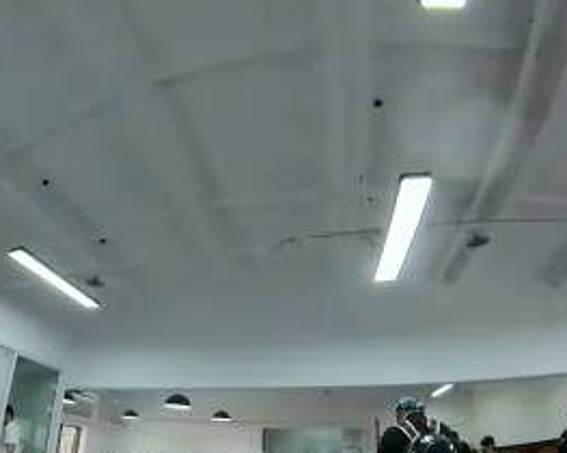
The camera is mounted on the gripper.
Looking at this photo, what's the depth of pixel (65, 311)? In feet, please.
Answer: 13.0
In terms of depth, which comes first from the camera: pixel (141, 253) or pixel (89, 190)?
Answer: pixel (89, 190)
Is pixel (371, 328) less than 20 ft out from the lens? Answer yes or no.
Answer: yes
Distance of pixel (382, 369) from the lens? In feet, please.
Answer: 12.0
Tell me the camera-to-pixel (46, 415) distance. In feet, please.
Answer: 9.8
